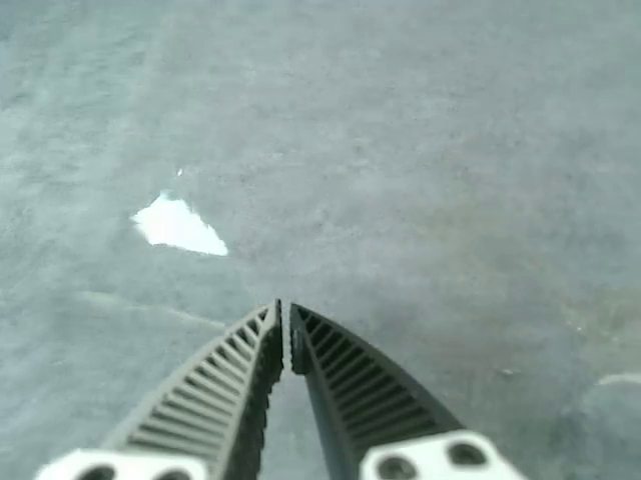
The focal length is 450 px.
### Compared with point (495,442), is the small white scrap near (178,226) closer to the camera? True or false?
False.

### is point (496,465) closer than 0.03 metres to the camera
True or false?
False.

### Which one is less deep in the scene, point (455,46) or point (87,325)? Answer in a sentence.
That would be point (87,325).

### distance from camera to point (538,124)? Tell me briefly.
Depth: 0.223 metres.

### How far back from the lens is point (354,240)? Answer in a sentence.
Its depth is about 0.202 metres.

### Estimate depth: point (274,220). Tell me briefly.
Depth: 0.208 metres.

